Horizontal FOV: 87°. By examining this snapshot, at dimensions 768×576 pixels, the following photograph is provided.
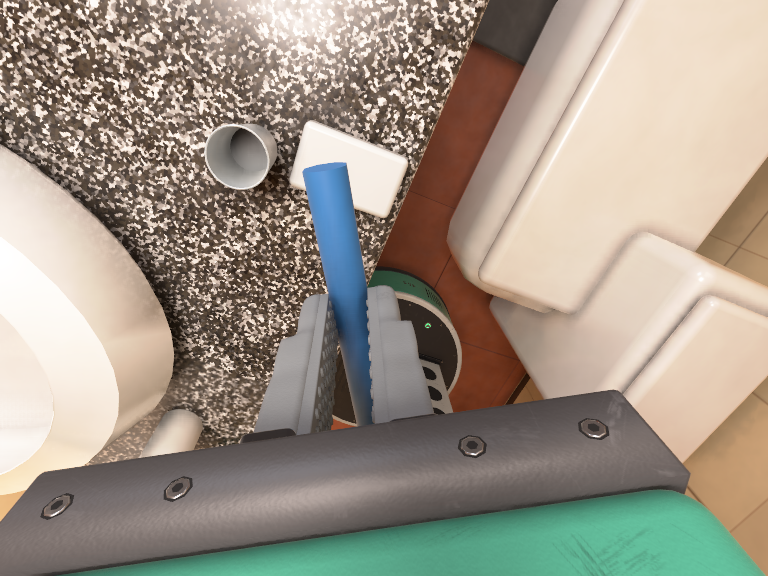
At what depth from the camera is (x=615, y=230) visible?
1009 mm

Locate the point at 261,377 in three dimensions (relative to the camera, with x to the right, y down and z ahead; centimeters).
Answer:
(-19.5, 14.3, 64.9)

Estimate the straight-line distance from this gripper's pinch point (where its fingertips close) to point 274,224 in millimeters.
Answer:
411

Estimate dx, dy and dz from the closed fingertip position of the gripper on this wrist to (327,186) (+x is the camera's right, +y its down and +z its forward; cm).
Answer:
(-0.6, -4.3, -2.9)

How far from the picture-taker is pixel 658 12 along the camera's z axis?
0.809m

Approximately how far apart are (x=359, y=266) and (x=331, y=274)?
0.011m

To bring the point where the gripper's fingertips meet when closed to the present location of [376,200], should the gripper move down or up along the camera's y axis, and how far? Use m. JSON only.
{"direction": "up", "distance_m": 0.118}

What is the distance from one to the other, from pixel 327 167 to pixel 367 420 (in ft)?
0.358

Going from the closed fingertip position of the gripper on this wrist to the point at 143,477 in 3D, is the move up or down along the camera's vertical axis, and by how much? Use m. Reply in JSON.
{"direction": "down", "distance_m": 0.024}

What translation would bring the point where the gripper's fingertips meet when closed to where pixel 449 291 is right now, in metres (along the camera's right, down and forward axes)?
(0.270, 0.004, 1.435)

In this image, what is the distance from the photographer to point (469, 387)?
1.818 m

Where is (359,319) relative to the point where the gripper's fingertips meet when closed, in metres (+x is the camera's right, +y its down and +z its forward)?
(0.003, 0.003, -0.006)

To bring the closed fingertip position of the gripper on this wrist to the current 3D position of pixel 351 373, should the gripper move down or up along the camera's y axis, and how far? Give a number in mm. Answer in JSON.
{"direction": "down", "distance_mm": 26}

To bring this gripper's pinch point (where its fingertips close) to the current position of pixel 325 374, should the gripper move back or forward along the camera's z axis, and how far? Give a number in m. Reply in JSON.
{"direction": "back", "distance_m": 0.039}

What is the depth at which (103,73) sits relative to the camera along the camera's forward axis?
0.454 meters

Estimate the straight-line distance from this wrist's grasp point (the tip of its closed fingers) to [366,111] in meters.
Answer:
0.392

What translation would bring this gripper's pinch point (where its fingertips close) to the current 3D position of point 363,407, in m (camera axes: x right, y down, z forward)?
(0.004, 0.043, 0.013)

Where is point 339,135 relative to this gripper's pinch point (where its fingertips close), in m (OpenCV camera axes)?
(-0.039, -0.186, 0.307)

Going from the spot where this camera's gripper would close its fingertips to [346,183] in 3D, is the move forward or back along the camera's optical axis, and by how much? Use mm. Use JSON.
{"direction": "back", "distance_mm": 26}

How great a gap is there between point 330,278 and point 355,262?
1.1cm
